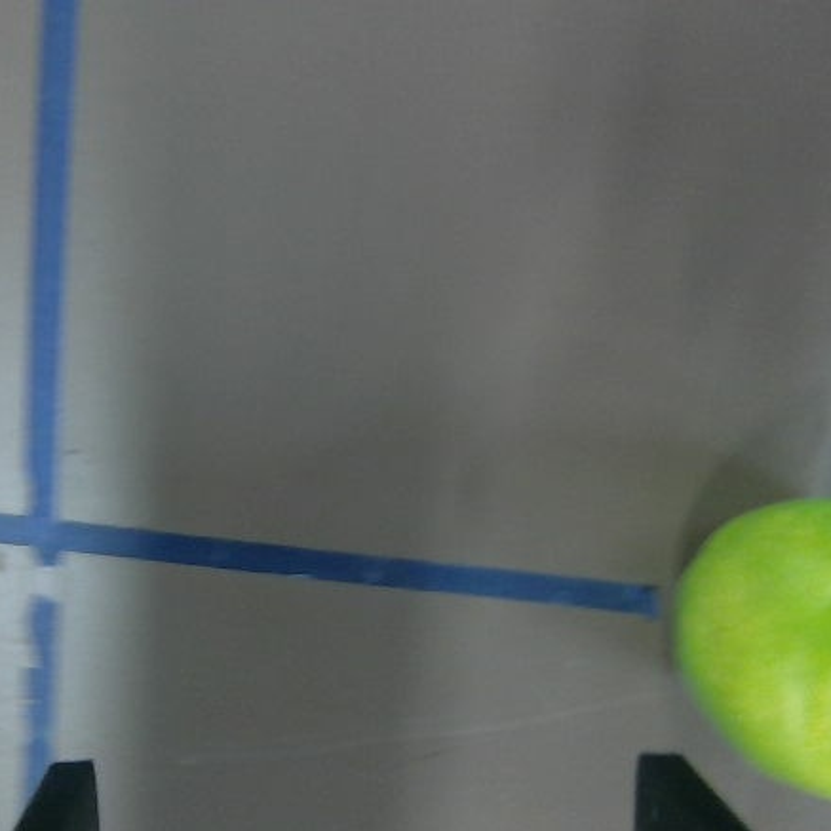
### Shift needed to aim at the lime-green apple at pixel (x=809, y=626), excluding any forward motion?
The in-plane displacement between the gripper axis and the lime-green apple at pixel (x=809, y=626) amounts to 5.1 in to the right and 0.1 in up.

### remaining end effector advance to the lime-green apple at pixel (x=809, y=626)?
To be level with the lime-green apple at pixel (x=809, y=626), the gripper must still advance 3.4 in.

